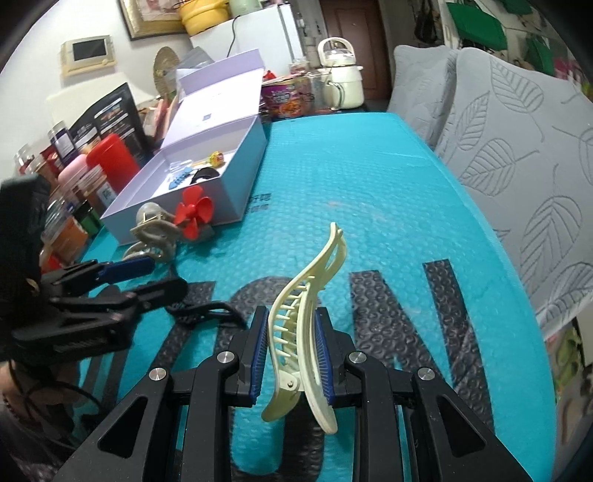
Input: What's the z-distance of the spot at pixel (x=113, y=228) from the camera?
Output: Around 260 millimeters
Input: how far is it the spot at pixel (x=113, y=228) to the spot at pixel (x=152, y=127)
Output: Around 361 millimeters
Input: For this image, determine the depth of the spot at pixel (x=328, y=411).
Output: Around 75 millimeters
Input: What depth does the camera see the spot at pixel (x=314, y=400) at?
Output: Around 78 millimeters
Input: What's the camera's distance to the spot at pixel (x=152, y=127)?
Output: Around 449 millimeters
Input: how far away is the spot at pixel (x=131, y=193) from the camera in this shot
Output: Around 312 millimeters
